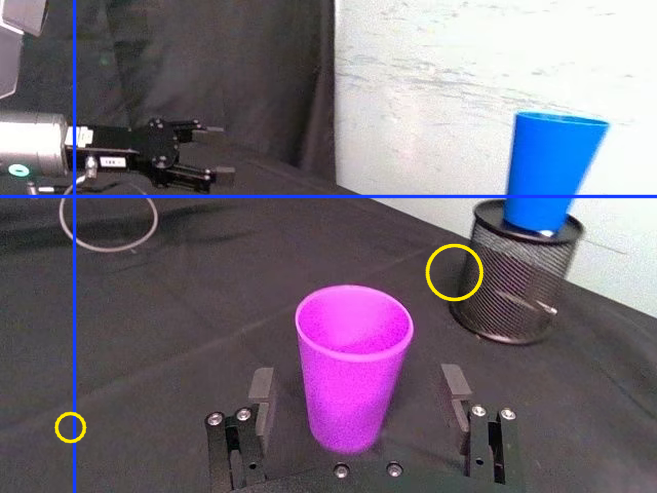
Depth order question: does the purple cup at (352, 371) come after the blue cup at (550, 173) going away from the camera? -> no
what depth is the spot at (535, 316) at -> 32.5 cm
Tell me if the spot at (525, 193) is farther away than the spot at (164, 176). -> no
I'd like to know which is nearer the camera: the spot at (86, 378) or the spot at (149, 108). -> the spot at (86, 378)
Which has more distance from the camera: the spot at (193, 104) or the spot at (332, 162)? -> the spot at (332, 162)
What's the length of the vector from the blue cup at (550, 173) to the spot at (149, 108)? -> 74.9 cm
